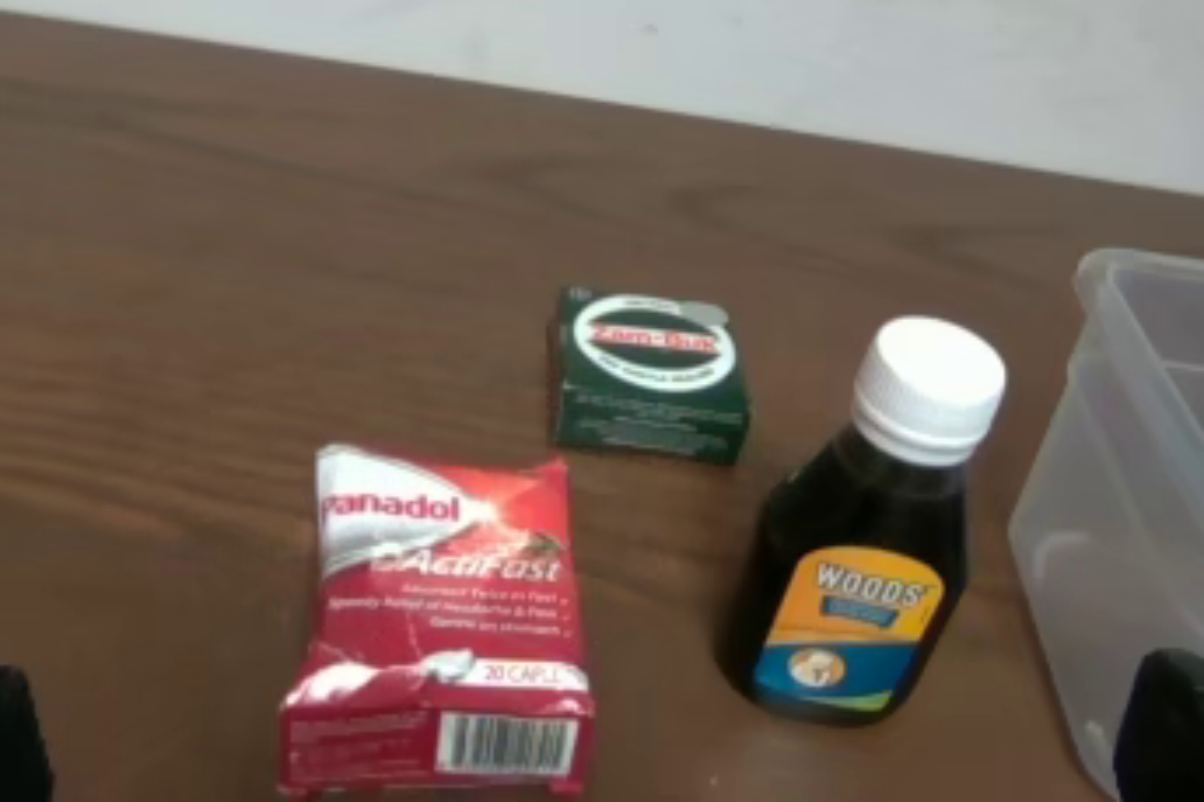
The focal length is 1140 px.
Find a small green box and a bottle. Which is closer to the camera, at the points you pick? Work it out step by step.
Small green box: at (652, 386), depth ~ 36.8 cm
Bottle: at (852, 579), depth ~ 26.6 cm
Compare the depths: 26.6 < 36.8
Closer: bottle
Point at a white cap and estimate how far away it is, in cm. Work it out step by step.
Position in the image: (932, 379)
Edges: (905, 460), (950, 324)
Span in pixels = sqrt((950 - 905)**2 + (460 - 324)**2) = 143 px
Physical span ~ 3.2 cm
Depth = focal length * physical span / span in pixels = 1140 * 3.2 / 143 = 25.5 cm
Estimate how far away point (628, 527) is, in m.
0.349
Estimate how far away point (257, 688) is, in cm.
28.4
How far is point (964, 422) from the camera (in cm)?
24.0
